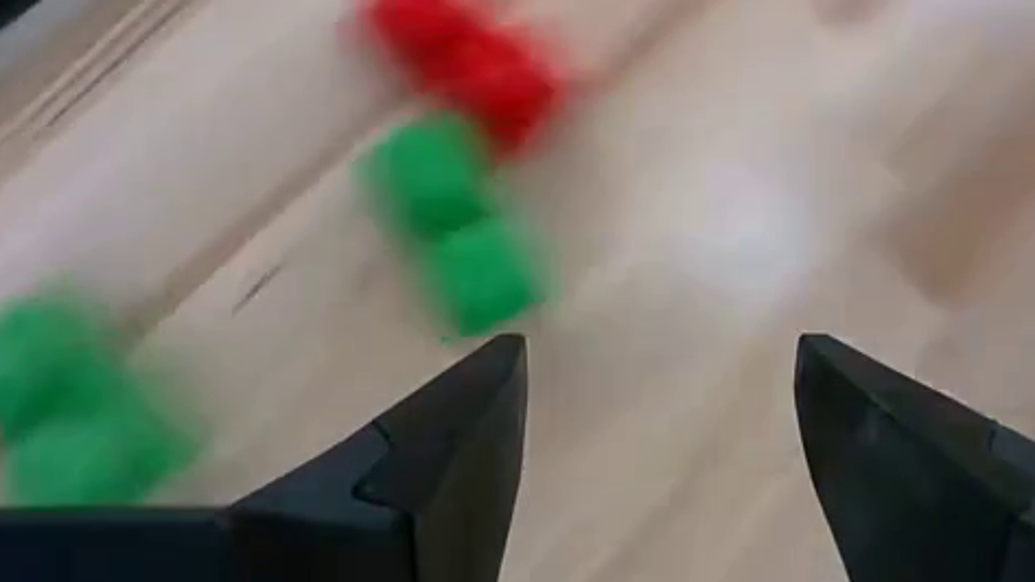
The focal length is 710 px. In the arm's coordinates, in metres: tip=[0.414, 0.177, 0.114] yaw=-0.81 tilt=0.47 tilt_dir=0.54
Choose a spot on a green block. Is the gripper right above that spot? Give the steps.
Green block: pixel (456, 224)
Going straight down, the gripper lands at: (596, 348)
Gap right in the image: about -0.042 m
Gap up in the image: about 0.036 m
Image right, in the arm's axes = (cos(yaw), sin(yaw)) = (cos(-0.81), sin(-0.81)) = (0.689, -0.724)
Image up, in the arm's axes = (-sin(yaw), cos(yaw)) = (0.724, 0.689)
Move = gap right * image right + gap up * image up = -0.042 * (0.689, -0.724) + 0.036 * (0.724, 0.689) = (-0.003, 0.055) m
Target = tip + move = (0.414, 0.177) + (-0.003, 0.055) = (0.411, 0.232) m
Distance to move = sqrt((-0.003)^2 + 0.055^2) = 0.055 m
Lined up (within 0.02 m)? 0.055 >= 0.02, so no
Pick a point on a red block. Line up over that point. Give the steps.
Red block: pixel (464, 44)
Going straight down, the gripper lands at: (596, 348)
Gap right in the image: about -0.040 m
Gap up in the image: about 0.088 m
Image right, in the arm's axes = (cos(yaw), sin(yaw)) = (cos(-0.81), sin(-0.81)) = (0.689, -0.724)
Image up, in the arm's axes = (-sin(yaw), cos(yaw)) = (0.724, 0.689)
Move = gap right * image right + gap up * image up = -0.040 * (0.689, -0.724) + 0.088 * (0.724, 0.689) = (0.036, 0.090) m
Target = tip + move = (0.414, 0.177) + (0.036, 0.090) = (0.450, 0.267) m
Distance to move = sqrt(0.036^2 + 0.090^2) = 0.097 m
Already lined up (within 0.02 m)? 0.097 >= 0.02, so no
